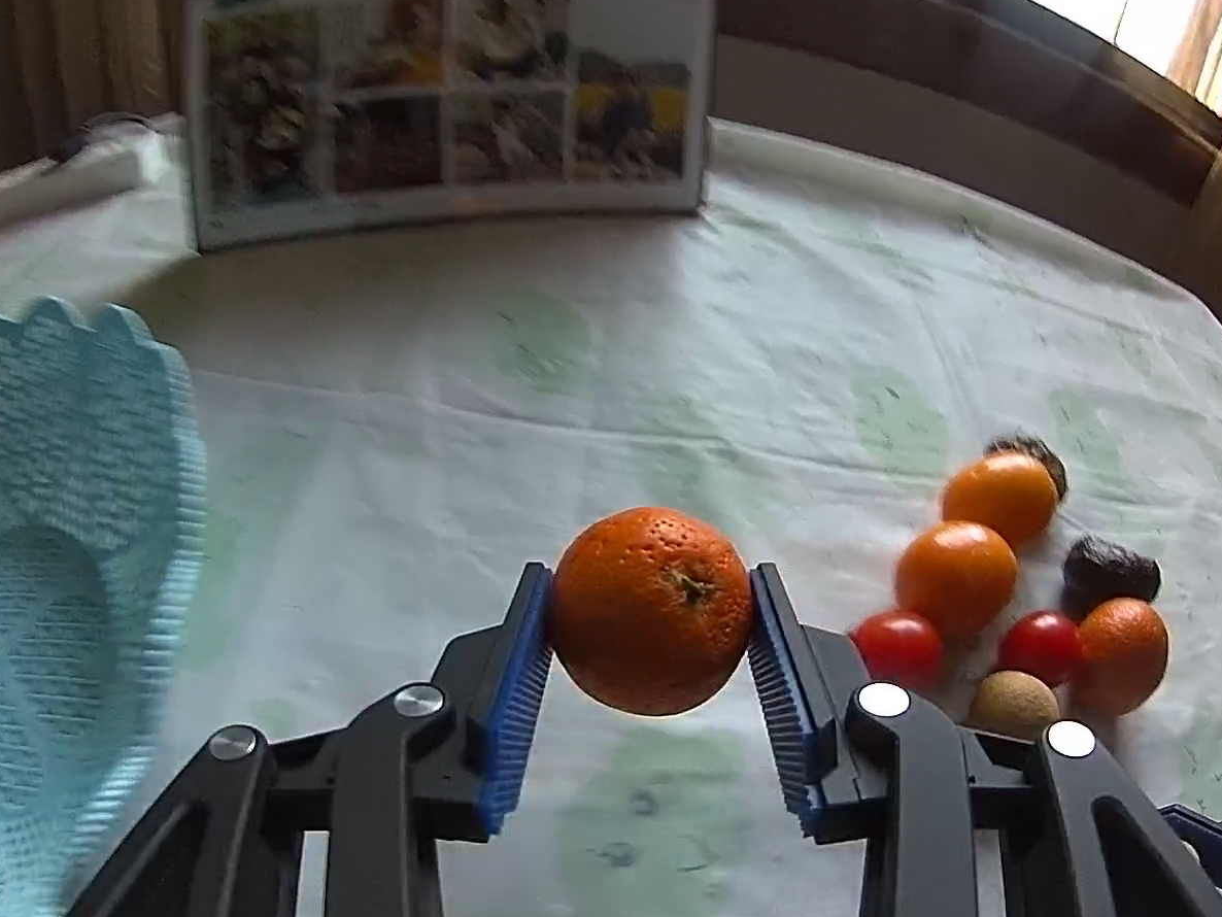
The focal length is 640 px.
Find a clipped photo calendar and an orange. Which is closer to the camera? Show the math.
Clipped photo calendar: pixel (408, 95), depth ≈ 27.5 cm
Orange: pixel (649, 597), depth ≈ 10.2 cm
Depths: 10.2 < 27.5
Closer: orange
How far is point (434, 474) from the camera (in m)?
0.197
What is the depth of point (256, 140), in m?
0.256
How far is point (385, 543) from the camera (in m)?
0.176
